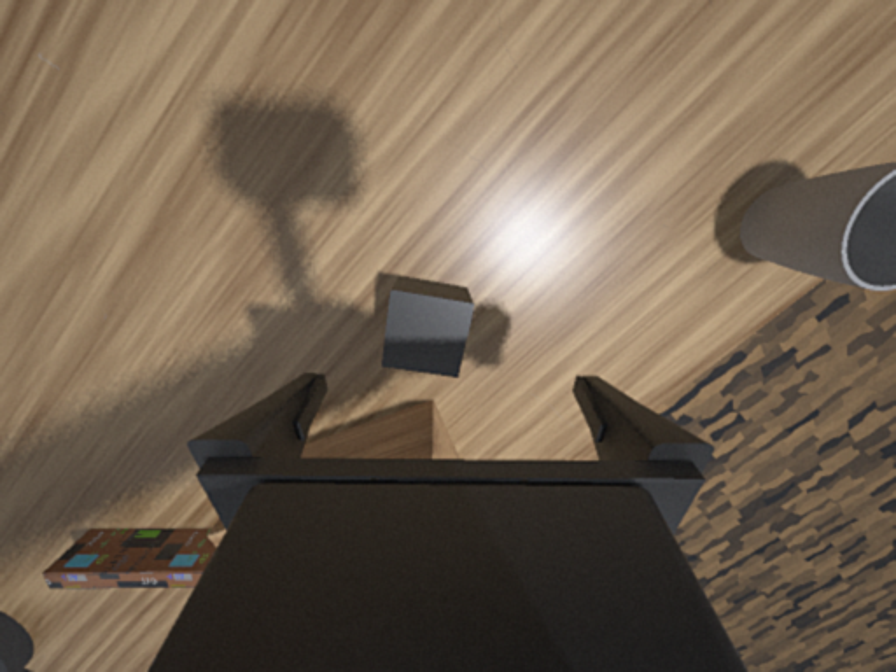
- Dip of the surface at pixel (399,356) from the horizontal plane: 0 degrees
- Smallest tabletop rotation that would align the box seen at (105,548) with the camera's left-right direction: 2 degrees
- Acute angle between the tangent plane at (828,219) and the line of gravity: 3 degrees
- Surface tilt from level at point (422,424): 90 degrees
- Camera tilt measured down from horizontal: 70 degrees
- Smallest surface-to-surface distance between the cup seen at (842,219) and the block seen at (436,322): 13.6 cm
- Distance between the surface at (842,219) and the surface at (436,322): 15.6 cm
